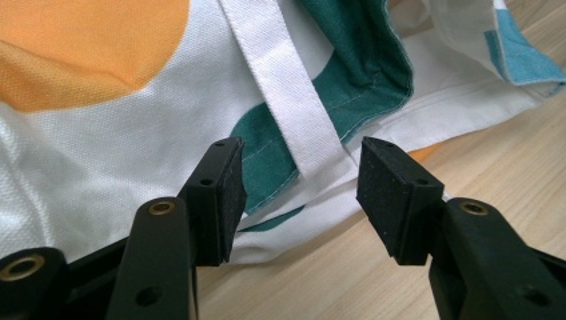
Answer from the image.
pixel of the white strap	(280,86)
